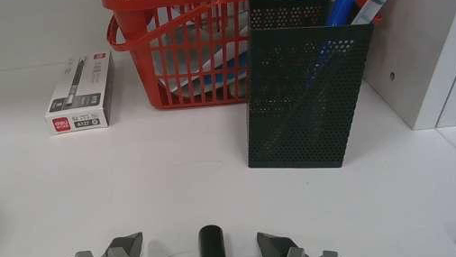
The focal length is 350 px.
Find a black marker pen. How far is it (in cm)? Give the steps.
Location: (211, 247)
Edge pixels: (201, 251), (223, 248)
Apparent span = √((223 - 201)² + (251 - 248)²) = 22 px
Actual span ≈ 1.3 cm
Distance = focal length × actual span / apparent span = 350 × 1.3 / 22 = 20.7 cm
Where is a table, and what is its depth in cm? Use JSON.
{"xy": [34, 215], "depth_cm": 26.8}
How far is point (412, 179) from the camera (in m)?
0.254
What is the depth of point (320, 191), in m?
0.255
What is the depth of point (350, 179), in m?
0.262
